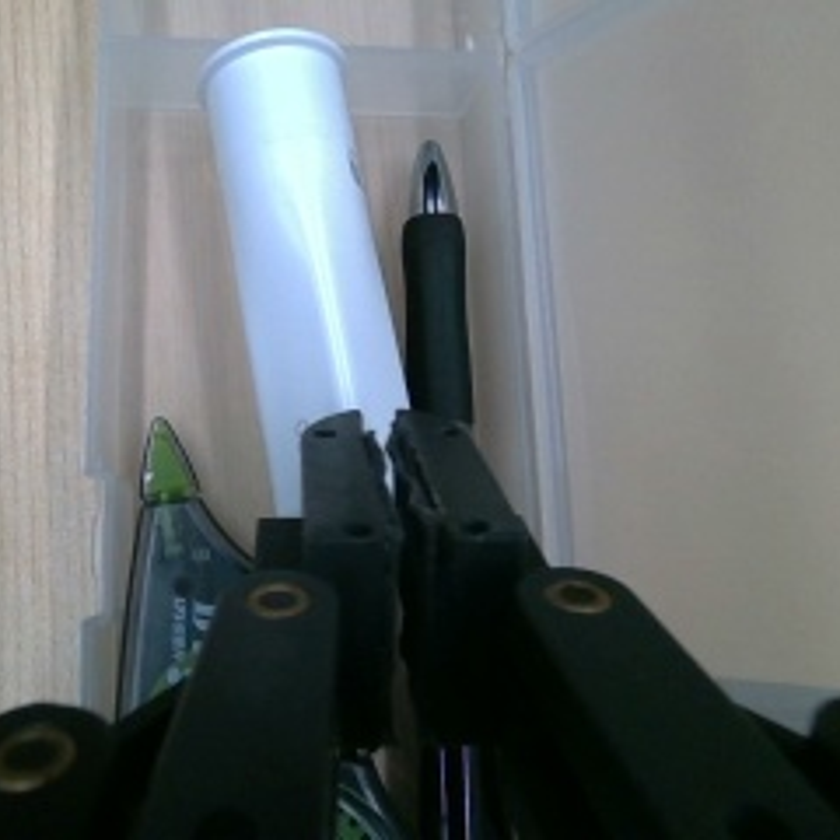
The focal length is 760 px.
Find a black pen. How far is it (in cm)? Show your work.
Position in the image: (432, 292)
Opposite edges: (409, 285), (464, 282)
Size in pixels = sqrt((464 - 409)^2 + (285 - 282)^2) = 55 px
Actual size: about 1.0 cm
Distance = focal length * actual size / size in pixels = 760 * 1.0 / 55 = 13.8 cm
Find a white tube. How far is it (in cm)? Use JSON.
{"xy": [306, 264], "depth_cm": 10.0}
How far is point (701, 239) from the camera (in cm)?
15.2
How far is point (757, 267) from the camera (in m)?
0.15
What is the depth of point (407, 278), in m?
0.14
